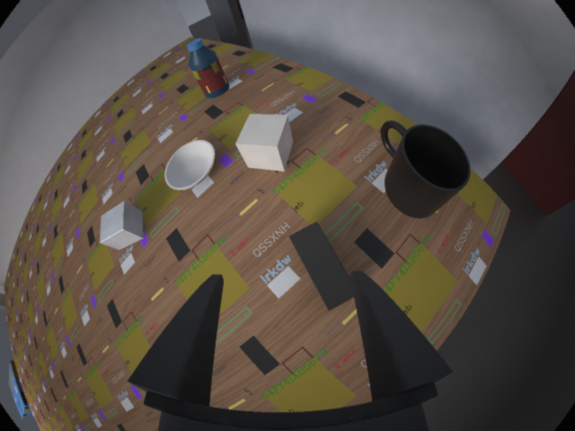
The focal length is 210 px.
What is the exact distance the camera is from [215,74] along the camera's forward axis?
331 millimetres

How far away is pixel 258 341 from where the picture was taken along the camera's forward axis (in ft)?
0.691

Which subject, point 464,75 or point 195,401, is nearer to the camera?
point 195,401

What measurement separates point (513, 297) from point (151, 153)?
5.131ft

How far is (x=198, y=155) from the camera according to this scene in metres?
0.315

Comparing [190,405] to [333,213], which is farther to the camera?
[333,213]

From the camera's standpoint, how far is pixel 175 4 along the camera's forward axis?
46.0 centimetres

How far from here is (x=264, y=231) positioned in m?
0.258

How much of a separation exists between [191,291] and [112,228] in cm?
16.0

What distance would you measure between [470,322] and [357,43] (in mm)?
1204

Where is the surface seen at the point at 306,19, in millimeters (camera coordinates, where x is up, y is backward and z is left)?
(701, -531, -69)

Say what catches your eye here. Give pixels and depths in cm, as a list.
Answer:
- bowl [190, 165]: 31.2 cm
- cube [266, 141]: 24.0 cm
- mug [429, 162]: 24.0 cm
- block [322, 266]: 19.9 cm
- bottle [207, 69]: 31.3 cm

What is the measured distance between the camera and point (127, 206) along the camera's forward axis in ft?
0.863

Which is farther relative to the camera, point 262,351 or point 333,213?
point 333,213

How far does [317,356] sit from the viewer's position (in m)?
0.196

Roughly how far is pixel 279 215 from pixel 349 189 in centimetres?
9.5

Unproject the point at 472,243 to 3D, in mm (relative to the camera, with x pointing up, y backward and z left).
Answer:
(-38, -208, -246)

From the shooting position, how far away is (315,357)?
0.196m
